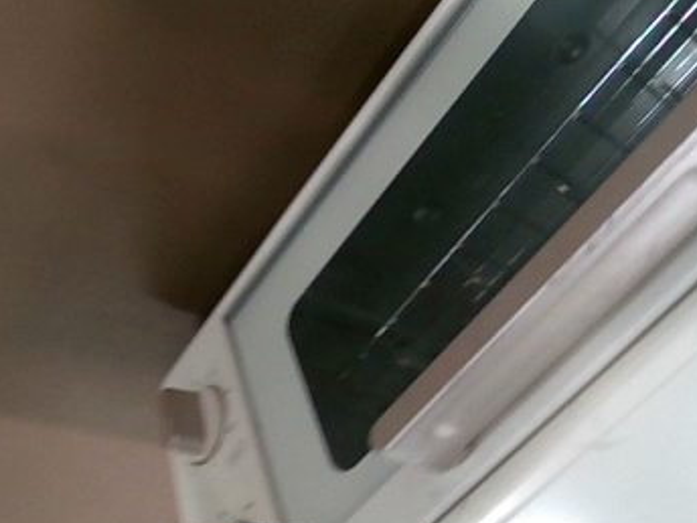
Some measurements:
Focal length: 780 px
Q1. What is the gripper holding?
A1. Nothing that can be seen

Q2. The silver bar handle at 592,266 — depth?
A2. 198 mm

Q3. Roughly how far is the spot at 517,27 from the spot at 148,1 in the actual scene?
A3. 145 mm

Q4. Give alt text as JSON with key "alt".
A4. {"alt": "Tilted, blurry close-up of a white toaster oven with a dark window, a long handle and a knob"}

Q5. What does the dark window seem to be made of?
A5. Dark, see-through glass

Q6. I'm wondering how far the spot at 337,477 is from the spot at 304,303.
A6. 89 mm

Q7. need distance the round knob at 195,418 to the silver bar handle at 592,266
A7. 221 mm

